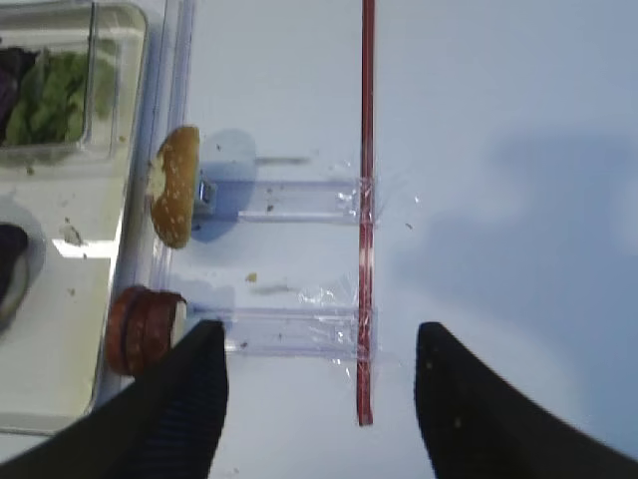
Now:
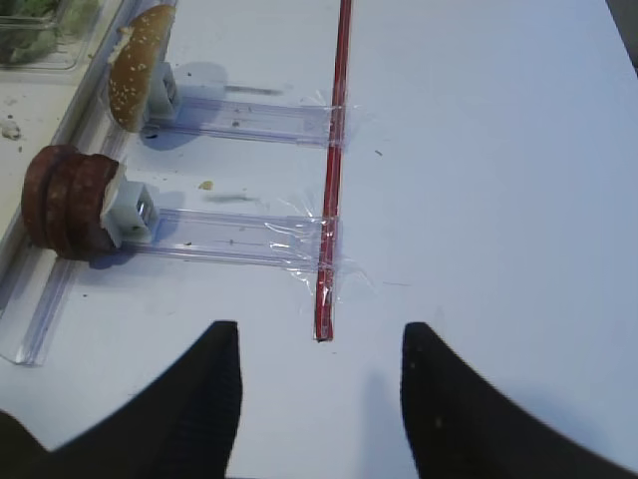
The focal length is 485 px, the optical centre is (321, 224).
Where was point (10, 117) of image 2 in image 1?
[67, 220]
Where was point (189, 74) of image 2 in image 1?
[219, 147]
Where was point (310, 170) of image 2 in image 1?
[343, 252]
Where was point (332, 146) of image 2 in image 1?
[363, 223]
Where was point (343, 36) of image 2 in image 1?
[366, 75]
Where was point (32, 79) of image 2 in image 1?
[76, 172]
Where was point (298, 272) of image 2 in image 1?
[339, 362]
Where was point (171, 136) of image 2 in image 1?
[213, 224]
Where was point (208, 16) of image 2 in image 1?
[226, 65]
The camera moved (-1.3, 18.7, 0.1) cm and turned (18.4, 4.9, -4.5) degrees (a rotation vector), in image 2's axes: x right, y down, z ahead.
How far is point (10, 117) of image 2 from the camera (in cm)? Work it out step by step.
In image 1: (67, 220)
Lens distortion: small
Corrected for the turn = (67, 220) rotated by (-18.4, -4.9, 4.5) degrees = (-7, 361)
Parallax in y = 361 − 117 = 244 px
Pixels from centre = 361 − 224 = 137 px
Depth = (focal length × move down − pixels from centre × move ahead) / parallax = (485 × 18.7 − 137 × 0.1) / 244 = (9069.5 − 13.7) / 244 = 9055.8 / 244 = 37.1 cm
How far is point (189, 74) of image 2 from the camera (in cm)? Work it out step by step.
In image 1: (219, 147)
Lens distortion: small
Corrected for the turn = (219, 147) rotated by (-18.4, -4.9, 4.5) degrees = (175, 294)
Parallax in y = 294 − 74 = 220 px
Pixels from centre = 294 − 224 = 70 px
Depth = (focal length × move down − pixels from centre × move ahead) / parallax = (485 × 18.7 − 70 × 0.1) / 220 = (9069.5 − 7) / 220 = 9062.5 / 220 = 41.2 cm
